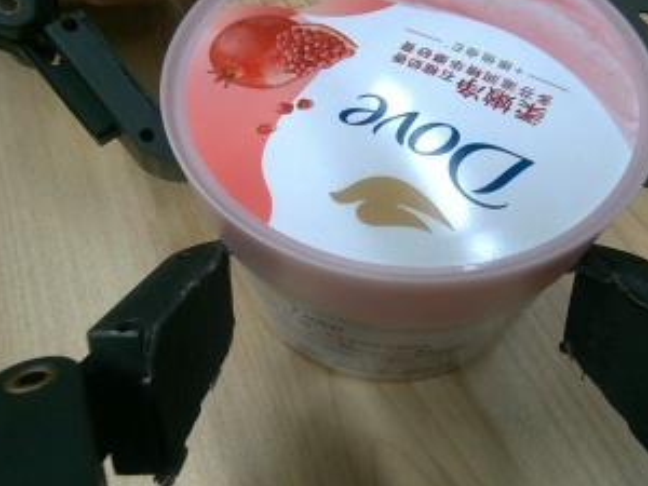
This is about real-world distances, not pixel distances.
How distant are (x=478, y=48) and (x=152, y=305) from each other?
6.7cm

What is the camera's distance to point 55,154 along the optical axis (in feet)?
0.589

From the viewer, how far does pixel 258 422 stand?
12.7 cm

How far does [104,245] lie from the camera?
0.158 meters

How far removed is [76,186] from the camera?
17.1 cm

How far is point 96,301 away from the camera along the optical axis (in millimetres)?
148

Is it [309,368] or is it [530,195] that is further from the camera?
[309,368]

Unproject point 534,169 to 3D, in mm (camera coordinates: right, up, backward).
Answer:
(31, 11, -68)

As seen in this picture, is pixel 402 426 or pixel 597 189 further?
pixel 402 426

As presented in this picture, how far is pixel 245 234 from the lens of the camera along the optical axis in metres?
0.068

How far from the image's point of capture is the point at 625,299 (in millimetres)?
73

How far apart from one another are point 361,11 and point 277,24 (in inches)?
0.60

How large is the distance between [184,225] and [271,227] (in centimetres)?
10.1

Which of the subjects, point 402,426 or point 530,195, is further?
point 402,426

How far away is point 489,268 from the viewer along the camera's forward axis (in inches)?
2.44

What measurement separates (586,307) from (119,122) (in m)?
0.102

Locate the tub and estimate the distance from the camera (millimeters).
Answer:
[405,130], 73 millimeters

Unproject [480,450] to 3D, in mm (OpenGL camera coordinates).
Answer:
(41, -55, -120)
